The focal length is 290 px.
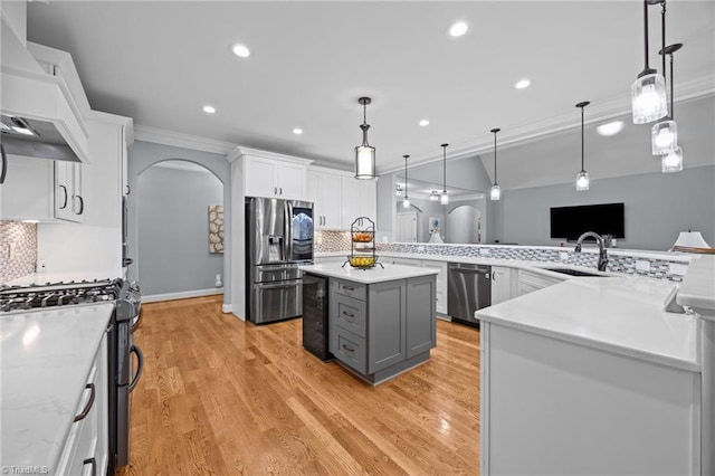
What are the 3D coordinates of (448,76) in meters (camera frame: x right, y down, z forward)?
(0.82, -1.46, 2.59)

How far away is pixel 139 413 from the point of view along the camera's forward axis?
2066 millimetres

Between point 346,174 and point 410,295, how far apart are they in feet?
11.5

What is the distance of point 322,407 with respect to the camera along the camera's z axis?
83.8 inches

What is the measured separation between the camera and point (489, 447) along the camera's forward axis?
116 cm

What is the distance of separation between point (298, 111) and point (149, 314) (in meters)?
3.92

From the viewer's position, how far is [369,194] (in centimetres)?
605

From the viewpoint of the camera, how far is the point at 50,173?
1846 millimetres

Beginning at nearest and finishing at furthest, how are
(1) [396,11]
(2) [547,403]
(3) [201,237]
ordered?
(2) [547,403] → (1) [396,11] → (3) [201,237]

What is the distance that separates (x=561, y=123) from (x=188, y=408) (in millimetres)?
4731

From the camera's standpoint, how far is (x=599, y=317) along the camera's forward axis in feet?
3.69

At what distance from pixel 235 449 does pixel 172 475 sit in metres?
0.32

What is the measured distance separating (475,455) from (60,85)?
9.06 ft

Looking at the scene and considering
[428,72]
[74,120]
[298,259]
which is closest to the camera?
[74,120]

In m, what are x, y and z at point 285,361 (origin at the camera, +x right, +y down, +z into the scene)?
(-0.73, 1.25, 2.90)

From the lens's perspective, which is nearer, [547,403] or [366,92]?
[547,403]

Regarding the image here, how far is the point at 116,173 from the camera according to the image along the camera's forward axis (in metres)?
2.72

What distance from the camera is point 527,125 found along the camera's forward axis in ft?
12.2

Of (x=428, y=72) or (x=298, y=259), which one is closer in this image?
(x=428, y=72)

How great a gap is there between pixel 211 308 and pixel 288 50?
4274 mm

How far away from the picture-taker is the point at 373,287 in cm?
242

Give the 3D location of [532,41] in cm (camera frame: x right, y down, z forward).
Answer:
(128, -144, 210)

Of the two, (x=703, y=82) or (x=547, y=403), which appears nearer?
(x=547, y=403)
